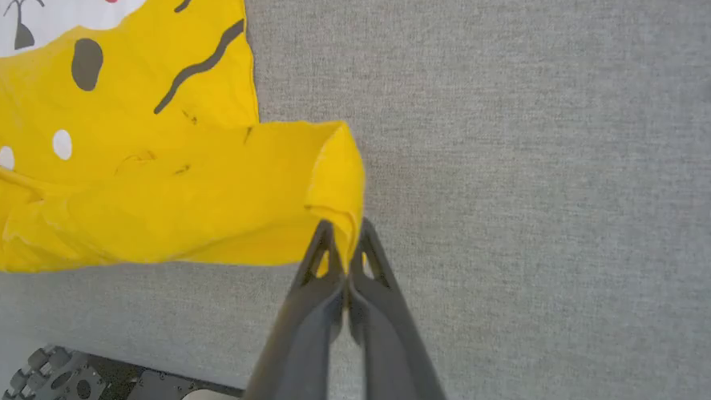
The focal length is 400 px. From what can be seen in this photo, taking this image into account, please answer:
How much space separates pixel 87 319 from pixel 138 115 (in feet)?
0.446

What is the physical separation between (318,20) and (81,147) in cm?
16.2

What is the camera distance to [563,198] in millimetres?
163

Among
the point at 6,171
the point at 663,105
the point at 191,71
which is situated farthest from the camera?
the point at 6,171

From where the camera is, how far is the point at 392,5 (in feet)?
0.589

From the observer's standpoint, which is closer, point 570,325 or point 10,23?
point 570,325

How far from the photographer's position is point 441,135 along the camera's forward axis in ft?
0.572

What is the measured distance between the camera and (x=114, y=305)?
9.13 inches

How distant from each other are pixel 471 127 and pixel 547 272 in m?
0.067

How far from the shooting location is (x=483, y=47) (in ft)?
0.558

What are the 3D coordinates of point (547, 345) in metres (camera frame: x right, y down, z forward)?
(0.079, 0.060, 0.168)

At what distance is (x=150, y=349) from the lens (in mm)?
226

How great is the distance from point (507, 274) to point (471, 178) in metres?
0.043

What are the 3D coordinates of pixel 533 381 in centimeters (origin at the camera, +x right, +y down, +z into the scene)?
(7.5, 7.7, 17.1)

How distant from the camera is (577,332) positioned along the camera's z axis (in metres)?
0.164

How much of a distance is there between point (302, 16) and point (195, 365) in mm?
198

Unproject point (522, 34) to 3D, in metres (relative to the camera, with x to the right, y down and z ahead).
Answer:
(0.070, -0.070, 0.167)

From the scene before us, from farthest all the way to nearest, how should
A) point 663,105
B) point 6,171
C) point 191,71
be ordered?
point 6,171 > point 191,71 > point 663,105

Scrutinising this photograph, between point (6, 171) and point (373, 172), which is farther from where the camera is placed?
point (6, 171)

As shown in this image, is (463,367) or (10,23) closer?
(463,367)

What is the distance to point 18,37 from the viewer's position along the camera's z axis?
9.48 inches

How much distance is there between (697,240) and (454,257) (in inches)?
3.53

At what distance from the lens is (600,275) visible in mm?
161
